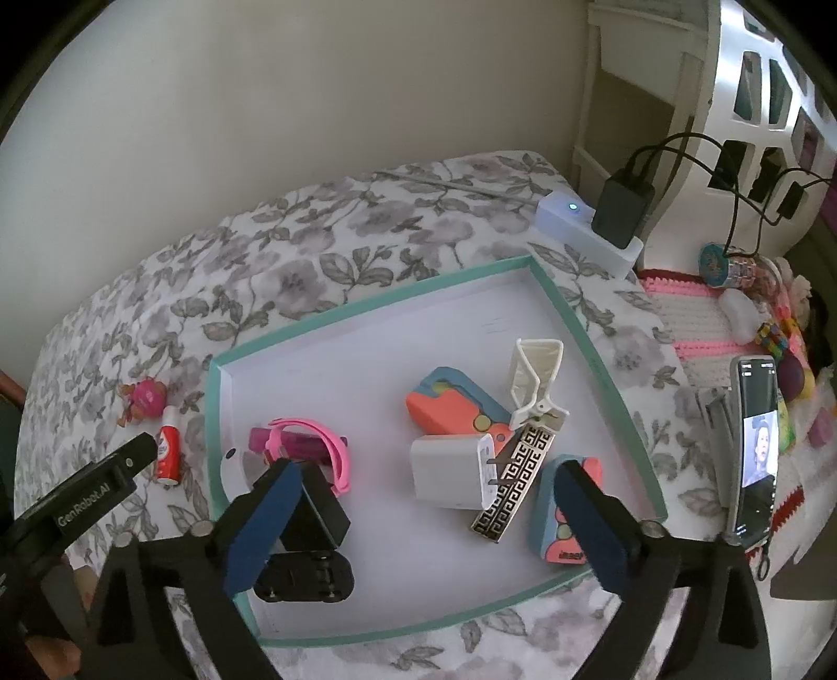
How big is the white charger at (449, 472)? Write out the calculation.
True size: about 4.6 cm
Edges: (413, 474), (496, 471)
Size in the image = sqrt((496 - 413)^2 + (474 - 471)^2) = 83 px
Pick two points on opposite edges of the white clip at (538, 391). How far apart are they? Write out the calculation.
True size: about 5.3 cm
Edges: (537, 339), (539, 426)
Size in the image = sqrt((539 - 537)^2 + (426 - 339)^2) = 87 px
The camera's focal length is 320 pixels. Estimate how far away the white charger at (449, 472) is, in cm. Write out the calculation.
Depth = focal length * true size / size in the image = 320 * 4.6 / 83 = 17.7 cm
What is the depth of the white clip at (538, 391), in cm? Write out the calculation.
Depth = focal length * true size / size in the image = 320 * 5.3 / 87 = 19.5 cm
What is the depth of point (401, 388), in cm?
23.3
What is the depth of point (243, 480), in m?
0.165
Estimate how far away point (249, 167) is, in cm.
35.9
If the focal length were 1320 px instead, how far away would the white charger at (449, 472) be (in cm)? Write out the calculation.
Depth = focal length * true size / size in the image = 1320 * 4.6 / 83 = 73.2 cm
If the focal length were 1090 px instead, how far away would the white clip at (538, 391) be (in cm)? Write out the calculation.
Depth = focal length * true size / size in the image = 1090 * 5.3 / 87 = 66.4 cm
